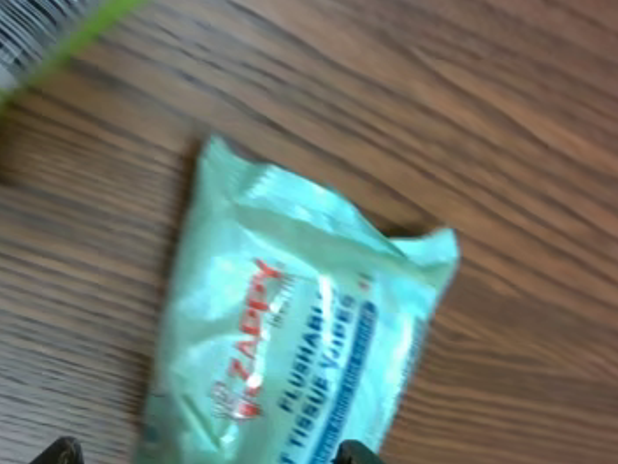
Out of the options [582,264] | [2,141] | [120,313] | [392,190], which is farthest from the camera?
[582,264]

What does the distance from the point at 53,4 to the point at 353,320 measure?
105mm

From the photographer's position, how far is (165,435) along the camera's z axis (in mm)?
149

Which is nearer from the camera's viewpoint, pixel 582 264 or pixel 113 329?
pixel 113 329

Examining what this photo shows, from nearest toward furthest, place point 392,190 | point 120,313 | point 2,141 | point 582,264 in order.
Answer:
point 2,141 → point 120,313 → point 392,190 → point 582,264

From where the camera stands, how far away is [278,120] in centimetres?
16.4

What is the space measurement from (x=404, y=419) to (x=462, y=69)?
118mm

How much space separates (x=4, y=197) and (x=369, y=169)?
10.6cm

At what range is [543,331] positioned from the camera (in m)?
0.221

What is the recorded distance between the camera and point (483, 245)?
0.661ft

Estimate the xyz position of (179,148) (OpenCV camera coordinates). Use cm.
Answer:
(-3.6, -2.3, 15.5)

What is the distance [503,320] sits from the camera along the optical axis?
213 mm

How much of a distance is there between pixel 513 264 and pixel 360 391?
0.264 ft

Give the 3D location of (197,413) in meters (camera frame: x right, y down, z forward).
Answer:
(-0.030, 0.048, 0.146)

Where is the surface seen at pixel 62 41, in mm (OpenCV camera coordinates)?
(-57, -45, 127)

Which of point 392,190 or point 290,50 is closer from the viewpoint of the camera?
point 290,50

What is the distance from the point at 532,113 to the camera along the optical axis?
19.5 cm

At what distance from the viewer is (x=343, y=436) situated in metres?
0.156

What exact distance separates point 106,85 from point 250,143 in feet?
0.140

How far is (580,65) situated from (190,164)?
127 millimetres

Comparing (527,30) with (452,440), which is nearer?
(527,30)

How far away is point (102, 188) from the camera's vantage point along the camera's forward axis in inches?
5.90

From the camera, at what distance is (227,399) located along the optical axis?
0.147 m
